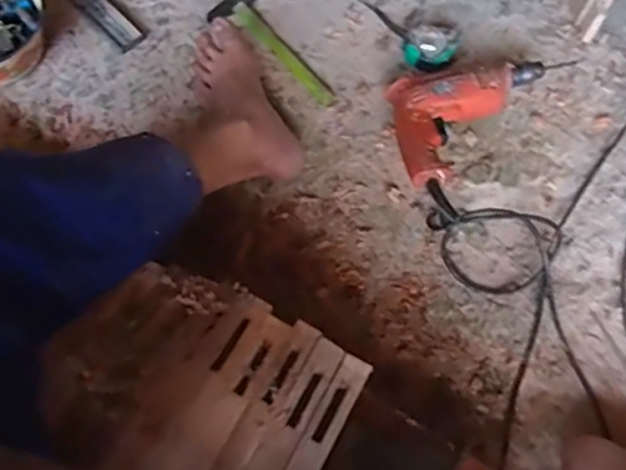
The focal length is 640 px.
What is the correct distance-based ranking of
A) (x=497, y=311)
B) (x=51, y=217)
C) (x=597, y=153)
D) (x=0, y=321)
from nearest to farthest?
(x=0, y=321) → (x=51, y=217) → (x=497, y=311) → (x=597, y=153)

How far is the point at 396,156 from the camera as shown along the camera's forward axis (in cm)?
84.8

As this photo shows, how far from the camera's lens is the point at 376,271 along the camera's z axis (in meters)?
0.80

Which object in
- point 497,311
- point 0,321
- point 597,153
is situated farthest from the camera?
point 597,153

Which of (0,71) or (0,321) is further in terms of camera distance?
(0,71)

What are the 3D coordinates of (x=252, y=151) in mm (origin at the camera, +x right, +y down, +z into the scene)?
(-73, -100, 757)

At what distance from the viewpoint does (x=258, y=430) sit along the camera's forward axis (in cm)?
58.9

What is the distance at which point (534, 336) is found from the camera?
2.526 feet

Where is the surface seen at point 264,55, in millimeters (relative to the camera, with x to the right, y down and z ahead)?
(-71, -259, 904)

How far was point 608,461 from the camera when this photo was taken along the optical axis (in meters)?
0.65

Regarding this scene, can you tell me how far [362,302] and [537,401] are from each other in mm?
229

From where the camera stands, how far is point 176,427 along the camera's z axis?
1.926ft

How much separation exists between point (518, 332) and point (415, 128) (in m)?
0.28

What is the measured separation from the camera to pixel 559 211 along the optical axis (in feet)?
2.73

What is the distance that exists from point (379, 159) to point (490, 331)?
0.861 feet

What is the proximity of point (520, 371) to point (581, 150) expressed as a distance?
1.055ft

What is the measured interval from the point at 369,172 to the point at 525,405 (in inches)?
13.42

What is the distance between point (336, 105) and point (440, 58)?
16.1 cm

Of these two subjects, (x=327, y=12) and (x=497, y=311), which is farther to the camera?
(x=327, y=12)

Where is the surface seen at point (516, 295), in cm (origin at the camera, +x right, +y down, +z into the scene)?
(25.1, 7.5, 79.0)

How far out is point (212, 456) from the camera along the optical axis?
0.58 meters

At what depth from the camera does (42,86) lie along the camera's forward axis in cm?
88.0

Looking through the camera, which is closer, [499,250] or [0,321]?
[0,321]
